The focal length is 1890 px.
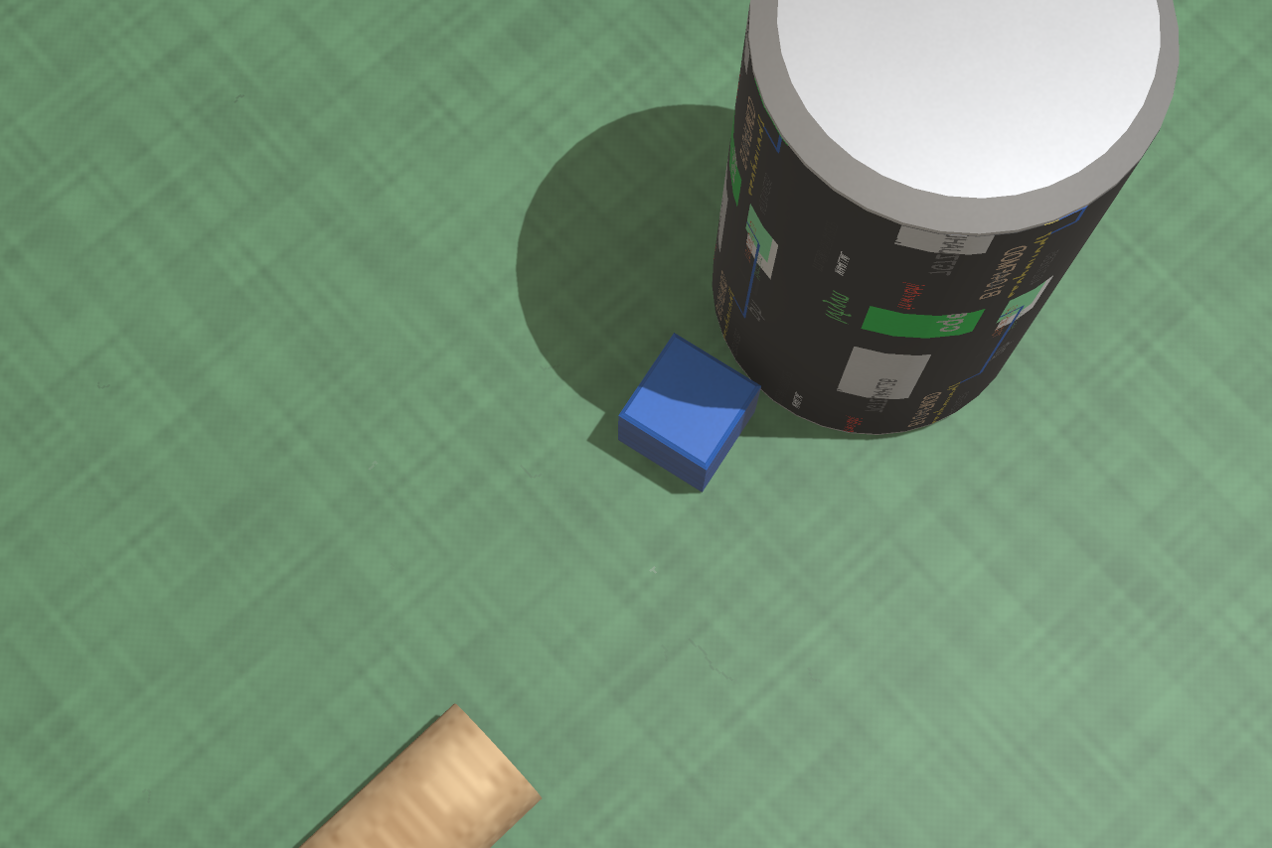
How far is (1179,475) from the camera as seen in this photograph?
39.2 cm

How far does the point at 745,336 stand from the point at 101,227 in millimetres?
142

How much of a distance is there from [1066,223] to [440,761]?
0.152 metres

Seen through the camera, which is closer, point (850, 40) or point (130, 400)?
point (850, 40)

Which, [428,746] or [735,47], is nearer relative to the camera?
[428,746]

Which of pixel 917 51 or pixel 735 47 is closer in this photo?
pixel 917 51

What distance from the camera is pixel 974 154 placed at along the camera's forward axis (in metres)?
0.279

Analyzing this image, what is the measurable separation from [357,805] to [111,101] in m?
0.166

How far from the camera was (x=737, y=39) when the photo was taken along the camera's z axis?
41.8 cm

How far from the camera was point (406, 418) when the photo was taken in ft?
1.292

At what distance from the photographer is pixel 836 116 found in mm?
280

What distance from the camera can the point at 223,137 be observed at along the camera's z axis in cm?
41.0

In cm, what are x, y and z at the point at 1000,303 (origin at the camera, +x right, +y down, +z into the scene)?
(6.1, -2.0, 31.6)

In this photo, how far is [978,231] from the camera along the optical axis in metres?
0.280

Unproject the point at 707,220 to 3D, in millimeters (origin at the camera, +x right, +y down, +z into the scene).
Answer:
(15, -44, 406)

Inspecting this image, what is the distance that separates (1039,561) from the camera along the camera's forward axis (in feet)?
1.269

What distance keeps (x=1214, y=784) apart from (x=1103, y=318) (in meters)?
0.099
